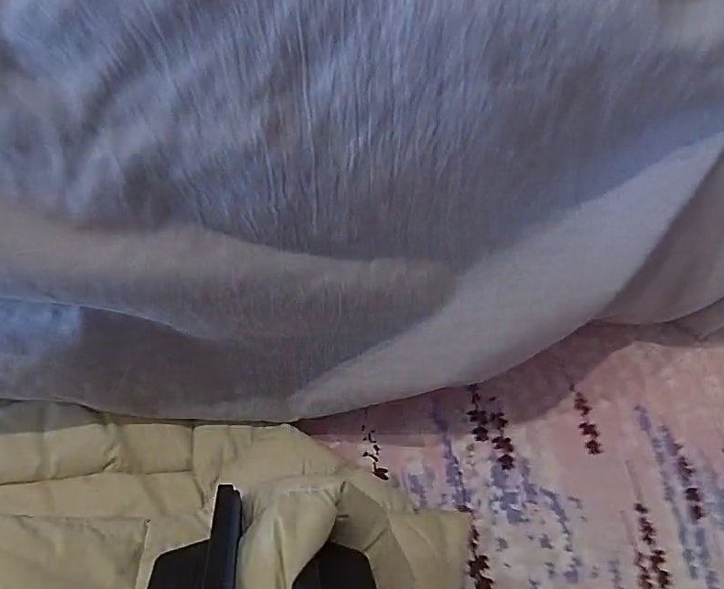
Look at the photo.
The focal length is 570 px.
Of the spot at pixel <656, 353> and the spot at pixel <411, 371>, which one is farther from the camera?
spot at pixel <656, 353>
how far away is the spot at pixel <419, 503> from the camera in this shot
(Unit: centimetres) Leave out the unit.
25.5
Compute the depth of the spot at pixel <575, 540> in camera coordinates. (Unit: centimetres) Leave out the unit.
24.2
please estimate depth for the spot at pixel <677, 21>
(Unit: centimetres) Leave out the unit.
17.9
Which one is closer up, the spot at pixel <284, 216> or the spot at pixel <599, 271>?
spot at pixel <284, 216>
Tell me the distance between the spot at pixel <575, 540> and the spot at pixel <677, 21>. (Unit: centimetres) Leave out the unit.
23.1
